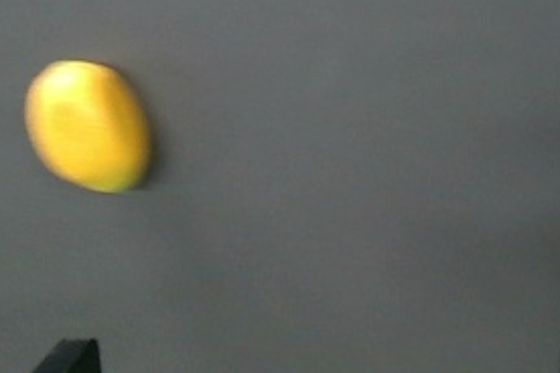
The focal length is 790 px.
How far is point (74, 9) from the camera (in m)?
0.49
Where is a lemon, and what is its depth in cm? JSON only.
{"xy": [88, 126], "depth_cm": 47.6}
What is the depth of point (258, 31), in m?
0.48
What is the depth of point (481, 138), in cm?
48.4
